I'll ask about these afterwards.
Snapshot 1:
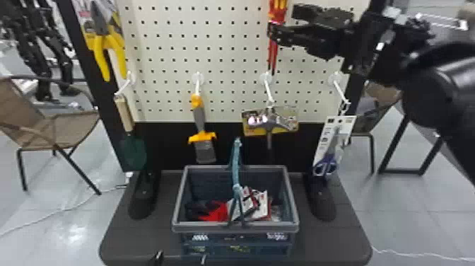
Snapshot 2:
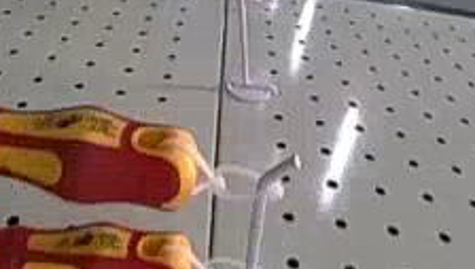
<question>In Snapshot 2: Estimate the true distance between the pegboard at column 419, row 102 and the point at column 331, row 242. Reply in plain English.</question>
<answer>It's about 0.174 m.</answer>
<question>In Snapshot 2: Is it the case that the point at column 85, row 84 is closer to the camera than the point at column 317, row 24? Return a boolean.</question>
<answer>true</answer>
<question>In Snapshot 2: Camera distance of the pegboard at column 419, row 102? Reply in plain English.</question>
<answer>About 0.373 m.</answer>
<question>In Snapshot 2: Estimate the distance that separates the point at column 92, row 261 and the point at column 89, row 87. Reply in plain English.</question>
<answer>That's roughly 0.165 m.</answer>
